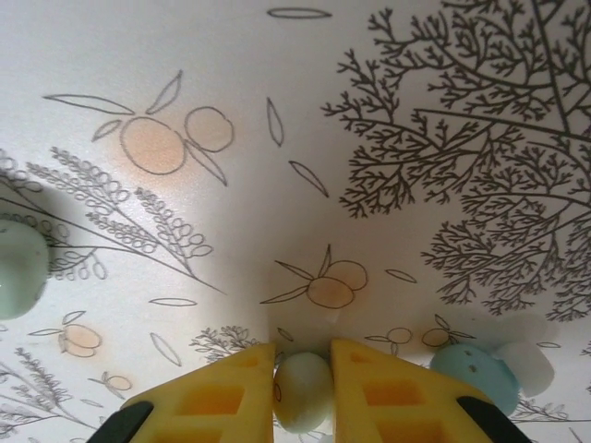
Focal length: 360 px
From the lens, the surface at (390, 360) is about 3.1in away.
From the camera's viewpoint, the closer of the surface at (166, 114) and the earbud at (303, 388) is the surface at (166, 114).
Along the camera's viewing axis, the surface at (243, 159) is 2.6in out.
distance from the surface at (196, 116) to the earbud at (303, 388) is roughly 2.5in
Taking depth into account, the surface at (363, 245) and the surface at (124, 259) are 2.0in apart.
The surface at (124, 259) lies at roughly 3.1in from the camera.
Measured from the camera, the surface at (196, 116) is 2.4in away.
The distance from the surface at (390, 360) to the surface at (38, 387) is 4.0in.
